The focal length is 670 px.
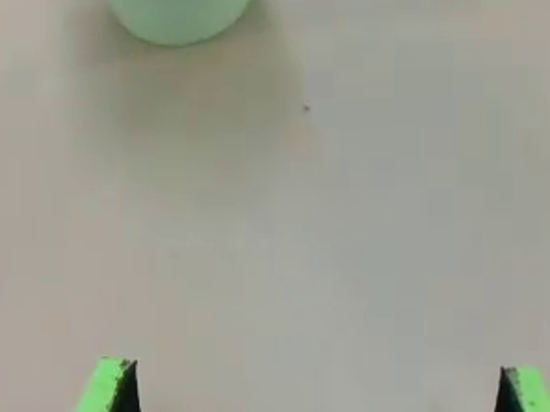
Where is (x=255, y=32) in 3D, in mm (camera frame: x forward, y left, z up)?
(287, 9, 76)

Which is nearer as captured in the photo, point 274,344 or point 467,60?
point 274,344

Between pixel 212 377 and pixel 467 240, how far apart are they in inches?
4.19

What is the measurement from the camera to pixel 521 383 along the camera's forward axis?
12.5cm

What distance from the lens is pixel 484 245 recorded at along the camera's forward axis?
0.245 m

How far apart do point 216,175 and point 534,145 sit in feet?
0.423

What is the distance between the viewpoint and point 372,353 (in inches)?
9.20

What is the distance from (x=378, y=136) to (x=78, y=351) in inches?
5.61

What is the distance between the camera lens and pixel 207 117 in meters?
0.272

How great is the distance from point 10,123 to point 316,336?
160mm

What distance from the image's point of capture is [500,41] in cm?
27.8

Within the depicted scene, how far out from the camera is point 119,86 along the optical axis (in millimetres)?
281

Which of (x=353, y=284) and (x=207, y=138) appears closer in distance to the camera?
(x=353, y=284)

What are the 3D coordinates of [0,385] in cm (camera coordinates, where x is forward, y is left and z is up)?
(23.7, 10.4, -6.9)

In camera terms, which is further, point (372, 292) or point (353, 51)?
point (353, 51)

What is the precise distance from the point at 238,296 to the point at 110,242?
5.5 centimetres

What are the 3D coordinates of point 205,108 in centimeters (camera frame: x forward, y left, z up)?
(27.4, 2.9, 4.0)

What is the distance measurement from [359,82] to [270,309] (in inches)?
3.97

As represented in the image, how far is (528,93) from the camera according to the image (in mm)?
268

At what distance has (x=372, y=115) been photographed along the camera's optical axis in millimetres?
268

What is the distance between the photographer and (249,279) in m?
0.246
